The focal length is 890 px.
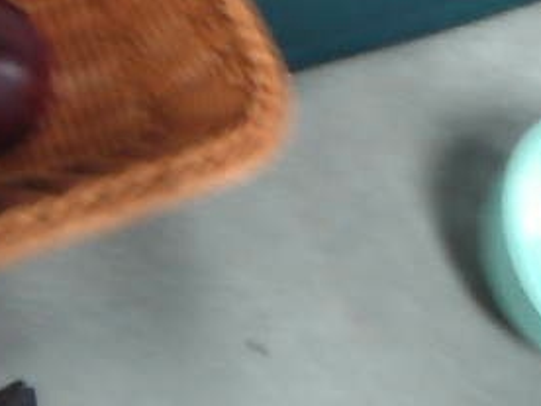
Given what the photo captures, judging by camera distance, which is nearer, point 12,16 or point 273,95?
point 12,16

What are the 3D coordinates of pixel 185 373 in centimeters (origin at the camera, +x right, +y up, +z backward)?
(-3.2, -6.5, -34.7)

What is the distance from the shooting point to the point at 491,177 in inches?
16.79

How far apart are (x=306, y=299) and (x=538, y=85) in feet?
0.592

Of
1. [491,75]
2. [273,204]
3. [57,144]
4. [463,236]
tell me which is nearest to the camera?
[57,144]

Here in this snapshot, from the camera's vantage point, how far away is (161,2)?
0.352m

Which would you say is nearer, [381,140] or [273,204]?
[273,204]

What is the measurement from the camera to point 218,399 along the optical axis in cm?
34.8

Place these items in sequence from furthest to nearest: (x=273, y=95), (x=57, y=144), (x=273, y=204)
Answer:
1. (x=273, y=204)
2. (x=57, y=144)
3. (x=273, y=95)

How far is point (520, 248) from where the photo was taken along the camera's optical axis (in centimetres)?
35.5

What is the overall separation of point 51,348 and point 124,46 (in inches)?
4.85

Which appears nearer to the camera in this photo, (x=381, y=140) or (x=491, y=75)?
(x=381, y=140)

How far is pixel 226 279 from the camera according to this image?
0.365m

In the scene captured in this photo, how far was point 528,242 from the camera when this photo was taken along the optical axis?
418mm

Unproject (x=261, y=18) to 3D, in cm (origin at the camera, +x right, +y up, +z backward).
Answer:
(-0.4, 8.5, -40.9)

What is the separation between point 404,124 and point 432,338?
0.337 feet

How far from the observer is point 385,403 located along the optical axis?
36.9cm

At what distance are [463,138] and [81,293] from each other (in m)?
0.196

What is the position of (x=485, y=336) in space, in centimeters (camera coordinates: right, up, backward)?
(9.7, -6.0, -39.5)

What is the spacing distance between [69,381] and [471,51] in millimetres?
252

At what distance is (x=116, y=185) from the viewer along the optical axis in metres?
0.297

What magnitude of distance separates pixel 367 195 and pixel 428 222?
3.2cm

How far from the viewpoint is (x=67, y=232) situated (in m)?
0.290
